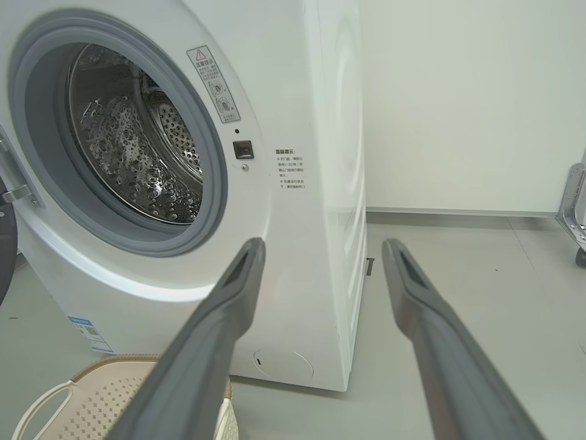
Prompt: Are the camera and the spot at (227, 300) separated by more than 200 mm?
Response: no

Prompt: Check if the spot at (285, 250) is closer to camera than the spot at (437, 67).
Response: yes

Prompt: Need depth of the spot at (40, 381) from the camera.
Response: 634 mm

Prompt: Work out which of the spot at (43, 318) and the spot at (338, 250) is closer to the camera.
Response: the spot at (338, 250)

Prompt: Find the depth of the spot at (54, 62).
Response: 404 mm

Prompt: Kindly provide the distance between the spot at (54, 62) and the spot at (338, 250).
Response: 443 mm

